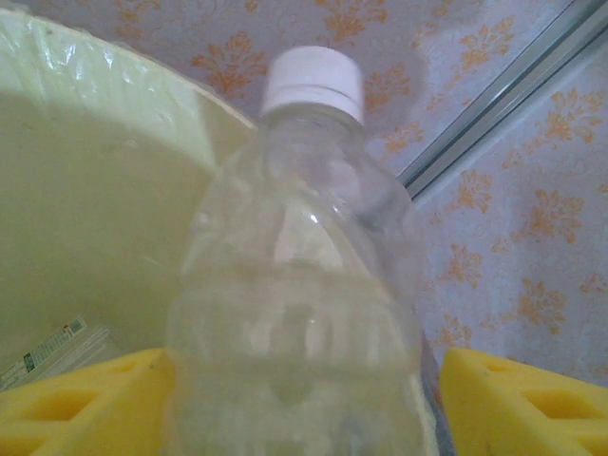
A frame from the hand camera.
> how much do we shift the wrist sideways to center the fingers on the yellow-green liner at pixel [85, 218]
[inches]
left by 4.9 in
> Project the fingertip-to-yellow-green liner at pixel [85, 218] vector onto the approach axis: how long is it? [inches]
4.6 in
